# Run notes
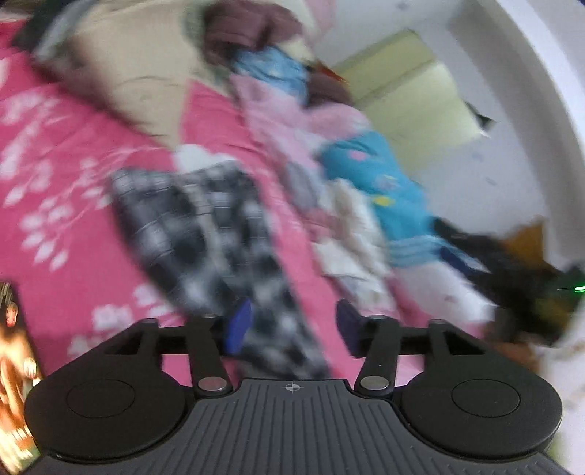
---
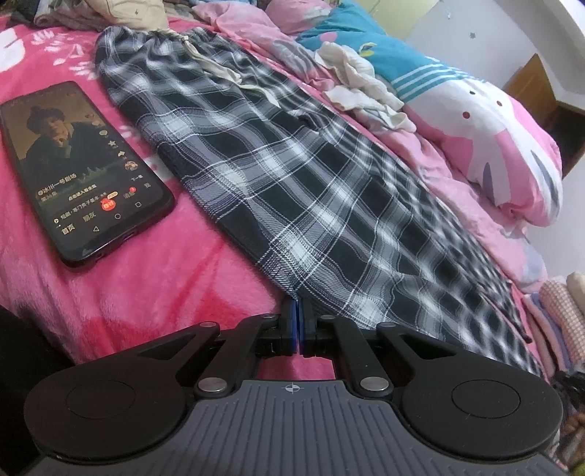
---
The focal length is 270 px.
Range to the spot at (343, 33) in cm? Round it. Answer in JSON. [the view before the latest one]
{"answer_cm": 135}

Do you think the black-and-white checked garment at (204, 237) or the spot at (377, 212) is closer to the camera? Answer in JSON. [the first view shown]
{"answer": "black-and-white checked garment at (204, 237)"}

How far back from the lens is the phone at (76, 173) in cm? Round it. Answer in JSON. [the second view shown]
{"answer_cm": 11}

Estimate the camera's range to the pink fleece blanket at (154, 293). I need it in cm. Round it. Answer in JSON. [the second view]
{"answer_cm": 11}

